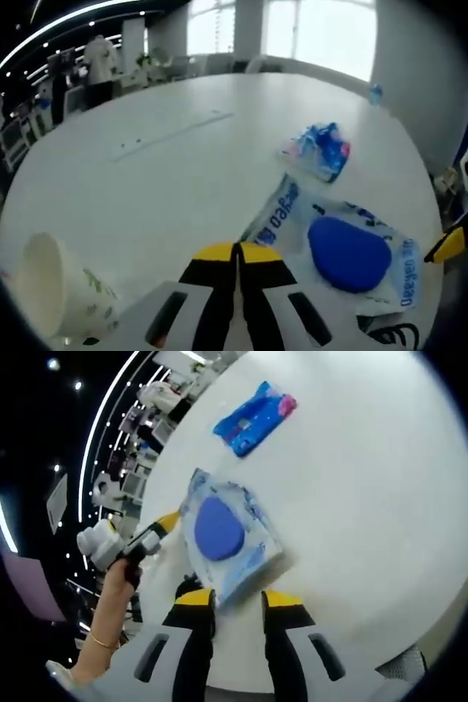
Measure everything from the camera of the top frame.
depth of the white table seen at column 158, row 177 = 20.5 cm
point column 346, row 169 camera range = 23.3 cm
depth to point column 261, row 98 = 50.5 cm
distance camera to point column 223, row 167 = 22.2 cm
camera range to point column 328, row 127 = 26.9 cm
closer to camera (point column 207, row 204 vs point column 287, row 225) = point column 287, row 225
